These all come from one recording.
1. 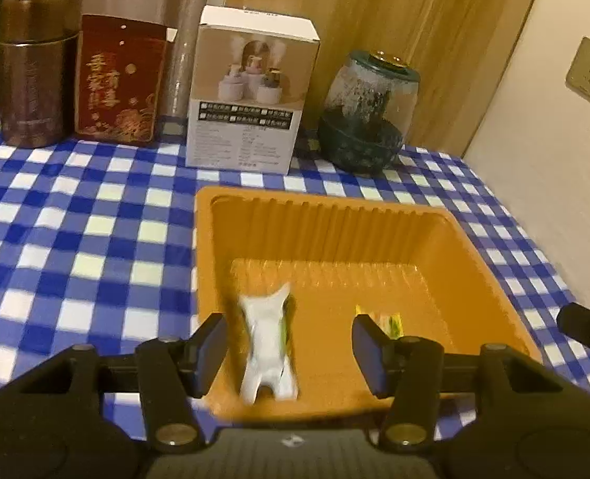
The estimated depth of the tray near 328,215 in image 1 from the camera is 0.373 m.
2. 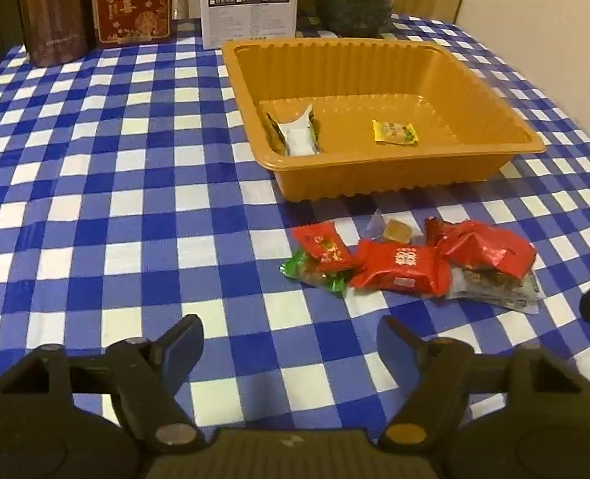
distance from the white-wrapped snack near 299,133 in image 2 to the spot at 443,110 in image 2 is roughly 0.201 m
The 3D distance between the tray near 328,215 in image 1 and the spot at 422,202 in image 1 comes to 0.232 m.
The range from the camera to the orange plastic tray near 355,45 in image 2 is 0.396 m.
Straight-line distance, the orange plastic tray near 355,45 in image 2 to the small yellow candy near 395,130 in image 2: 0.115 m.
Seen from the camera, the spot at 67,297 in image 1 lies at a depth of 0.282 m.
